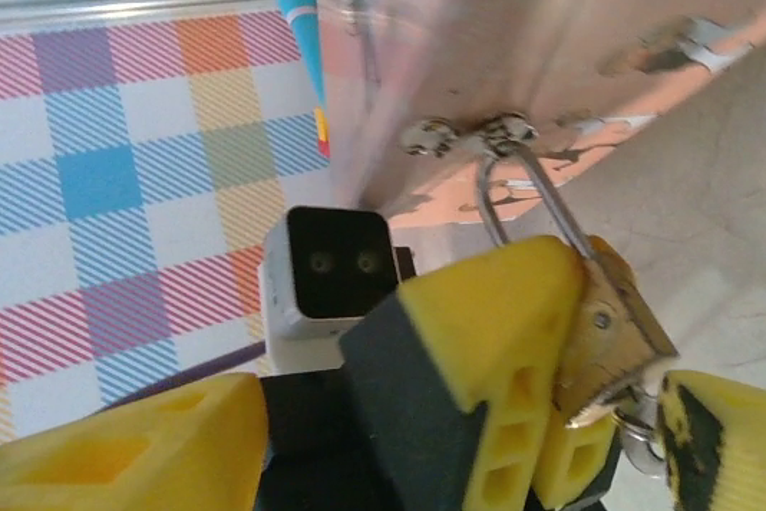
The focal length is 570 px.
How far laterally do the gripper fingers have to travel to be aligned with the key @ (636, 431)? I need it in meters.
Right: 0.043 meters.
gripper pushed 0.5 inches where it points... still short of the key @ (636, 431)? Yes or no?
Yes.
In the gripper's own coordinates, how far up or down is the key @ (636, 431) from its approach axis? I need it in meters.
Down: 0.040 meters.
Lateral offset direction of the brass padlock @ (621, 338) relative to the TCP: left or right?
Right.
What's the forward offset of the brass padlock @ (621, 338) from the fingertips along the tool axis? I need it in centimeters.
1.9 centimeters.
